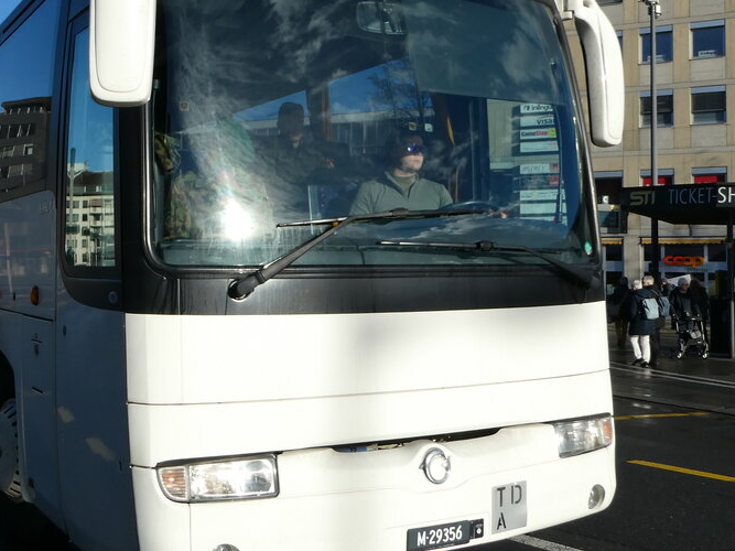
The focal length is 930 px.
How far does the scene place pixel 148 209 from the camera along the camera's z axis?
3.26 metres

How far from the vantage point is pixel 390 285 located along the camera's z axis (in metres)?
3.57

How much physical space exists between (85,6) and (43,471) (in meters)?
2.03

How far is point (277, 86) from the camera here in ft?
11.6

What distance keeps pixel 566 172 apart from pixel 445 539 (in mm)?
1692

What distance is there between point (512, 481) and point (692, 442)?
19.8ft

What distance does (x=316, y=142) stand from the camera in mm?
3583

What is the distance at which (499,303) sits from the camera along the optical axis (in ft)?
12.7

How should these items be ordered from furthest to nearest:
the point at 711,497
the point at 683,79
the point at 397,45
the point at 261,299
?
the point at 683,79, the point at 711,497, the point at 397,45, the point at 261,299

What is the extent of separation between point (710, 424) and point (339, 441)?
8.14 metres

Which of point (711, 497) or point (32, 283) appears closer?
point (32, 283)

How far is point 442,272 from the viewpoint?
3.70 meters

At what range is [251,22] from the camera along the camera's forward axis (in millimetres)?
3548

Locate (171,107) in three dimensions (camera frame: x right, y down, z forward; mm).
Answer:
(-715, -613, 3328)

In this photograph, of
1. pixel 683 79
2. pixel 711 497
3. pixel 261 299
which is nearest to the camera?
pixel 261 299

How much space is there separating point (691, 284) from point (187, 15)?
1804cm

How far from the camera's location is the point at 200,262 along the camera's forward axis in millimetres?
3257

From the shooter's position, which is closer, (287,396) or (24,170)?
(287,396)

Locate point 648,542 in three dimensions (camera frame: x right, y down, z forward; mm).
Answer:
(1549, 1475, 5465)

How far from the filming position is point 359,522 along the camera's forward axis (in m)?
3.42

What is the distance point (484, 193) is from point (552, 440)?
1.07 meters

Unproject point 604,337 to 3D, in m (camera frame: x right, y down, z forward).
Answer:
(1.07, 0.28, 4.39)

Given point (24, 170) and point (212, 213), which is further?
point (24, 170)
